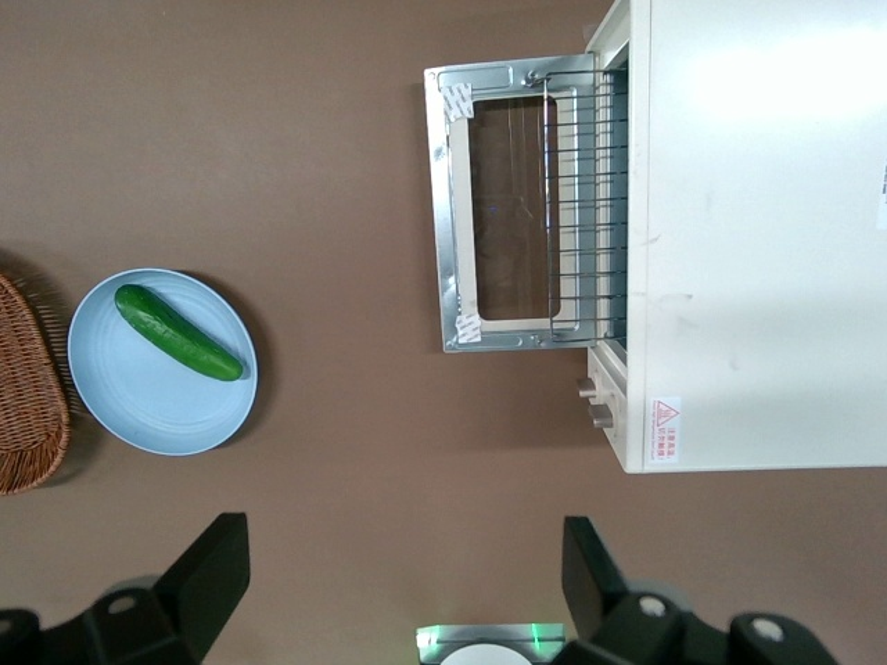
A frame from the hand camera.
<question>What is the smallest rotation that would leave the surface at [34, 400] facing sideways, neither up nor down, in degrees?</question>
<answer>84°</answer>
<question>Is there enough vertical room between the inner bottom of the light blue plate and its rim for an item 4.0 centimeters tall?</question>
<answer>No</answer>
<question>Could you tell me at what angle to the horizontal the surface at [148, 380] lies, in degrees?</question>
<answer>1°</answer>
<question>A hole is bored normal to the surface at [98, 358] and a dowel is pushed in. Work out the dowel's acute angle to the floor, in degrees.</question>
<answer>64°</answer>
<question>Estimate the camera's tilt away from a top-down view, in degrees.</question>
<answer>14°</answer>
